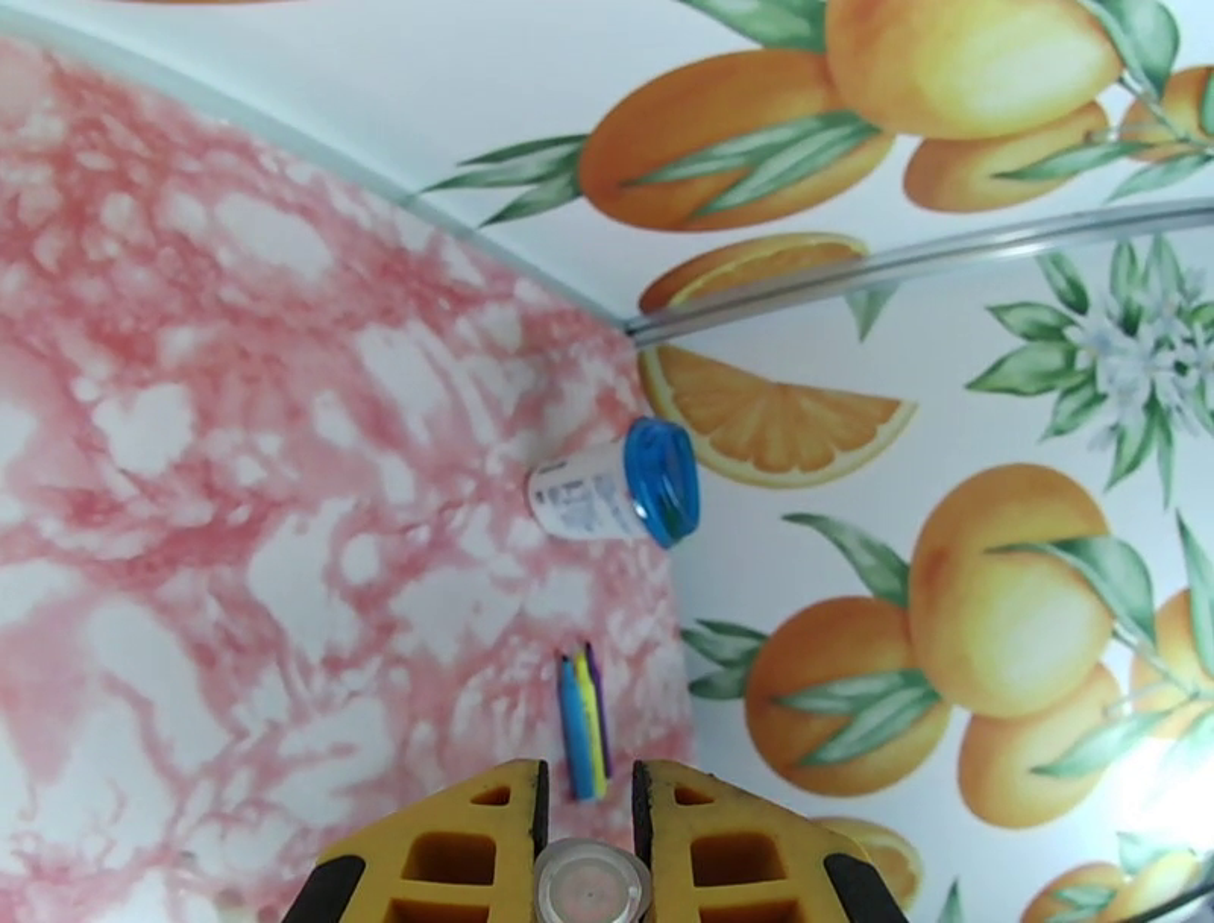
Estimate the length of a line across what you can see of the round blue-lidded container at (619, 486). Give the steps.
True span: about 12.7 cm
Opposite edges: (527, 482), (697, 482)
Span in the image = 697 - 527 = 170 px
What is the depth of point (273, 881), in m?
0.209
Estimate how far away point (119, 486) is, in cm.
19.6
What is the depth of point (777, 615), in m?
0.750
